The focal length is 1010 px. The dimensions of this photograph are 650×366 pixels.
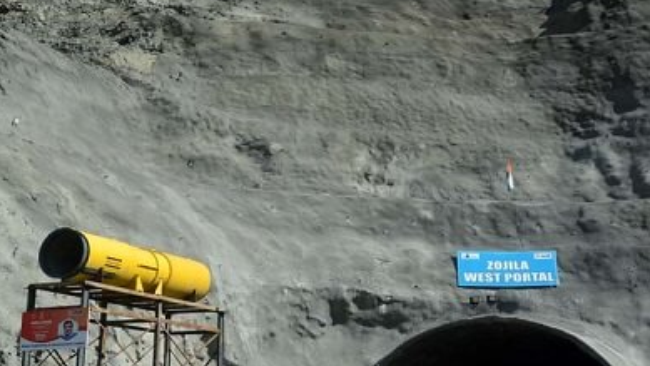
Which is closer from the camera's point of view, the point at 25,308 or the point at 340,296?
the point at 25,308

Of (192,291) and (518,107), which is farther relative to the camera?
(518,107)

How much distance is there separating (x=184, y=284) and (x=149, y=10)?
1713 cm

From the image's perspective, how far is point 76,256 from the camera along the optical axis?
22.8 m

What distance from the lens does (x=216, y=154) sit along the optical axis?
3566 centimetres

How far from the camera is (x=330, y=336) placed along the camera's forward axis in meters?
31.8

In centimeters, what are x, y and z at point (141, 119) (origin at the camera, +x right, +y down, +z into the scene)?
(-661, -228, 3594)

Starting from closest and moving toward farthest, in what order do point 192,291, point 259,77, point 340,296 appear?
point 192,291, point 340,296, point 259,77

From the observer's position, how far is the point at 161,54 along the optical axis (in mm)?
38468

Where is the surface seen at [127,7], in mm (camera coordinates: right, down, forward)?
(-7929, -7055, 40046)

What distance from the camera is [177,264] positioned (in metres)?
25.8

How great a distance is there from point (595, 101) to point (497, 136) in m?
4.26

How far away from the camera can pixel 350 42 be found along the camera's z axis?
4047 cm

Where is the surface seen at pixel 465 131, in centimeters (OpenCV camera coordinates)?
(525, -196, 3832)

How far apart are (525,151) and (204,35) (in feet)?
42.9

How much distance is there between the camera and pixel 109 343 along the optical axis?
2834 cm

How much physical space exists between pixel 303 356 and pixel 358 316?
7.95 feet

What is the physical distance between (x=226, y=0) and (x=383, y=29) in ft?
21.9

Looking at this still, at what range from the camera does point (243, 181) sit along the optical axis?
3528 centimetres

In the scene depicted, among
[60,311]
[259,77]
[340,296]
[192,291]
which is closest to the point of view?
[60,311]

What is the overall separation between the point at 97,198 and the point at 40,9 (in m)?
12.0

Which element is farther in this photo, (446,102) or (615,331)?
(446,102)

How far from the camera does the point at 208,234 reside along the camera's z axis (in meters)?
31.9
